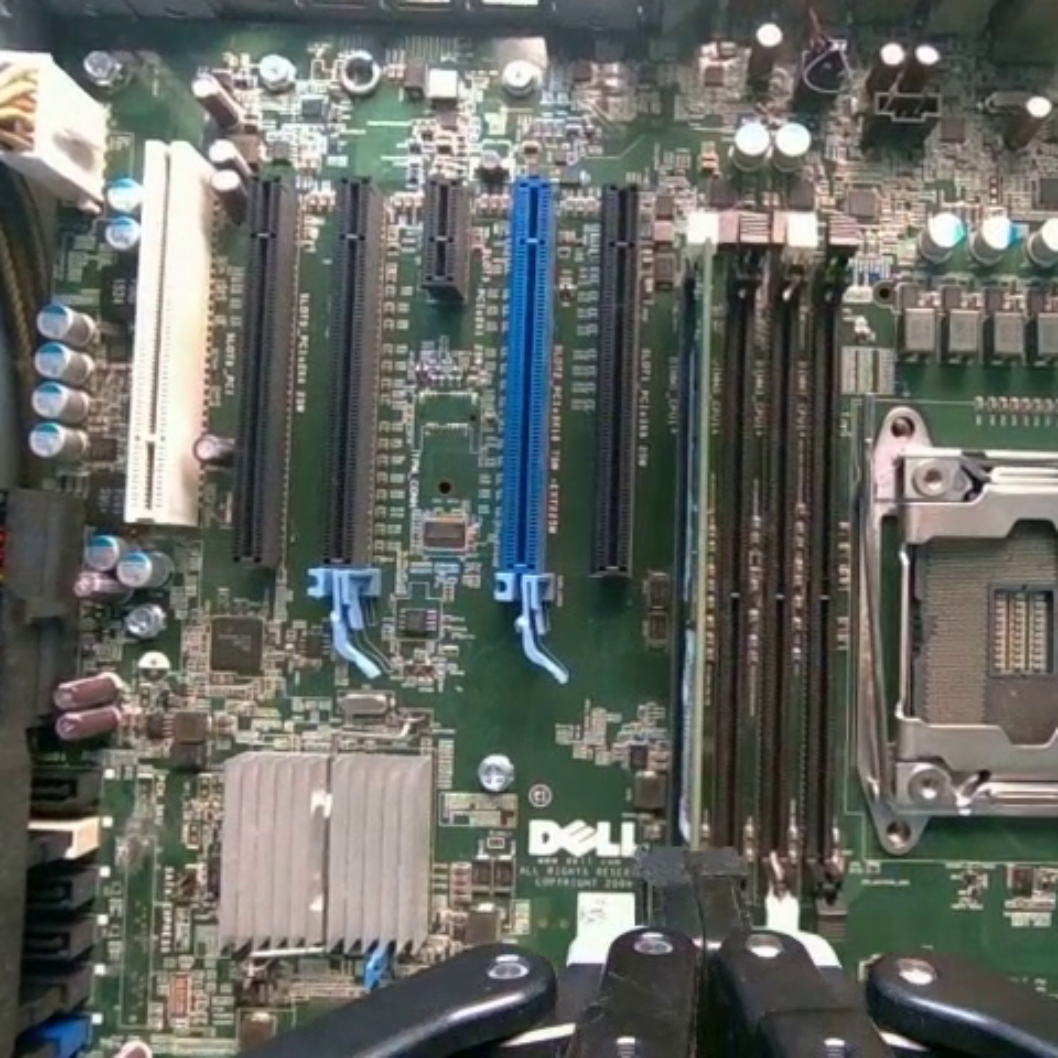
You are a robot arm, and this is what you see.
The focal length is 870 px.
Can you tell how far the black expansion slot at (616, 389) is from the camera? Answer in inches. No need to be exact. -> approximately 8 in
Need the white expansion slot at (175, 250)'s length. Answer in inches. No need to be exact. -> approximately 3 in
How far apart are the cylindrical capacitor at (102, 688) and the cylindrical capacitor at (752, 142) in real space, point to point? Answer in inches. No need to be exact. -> approximately 8 in
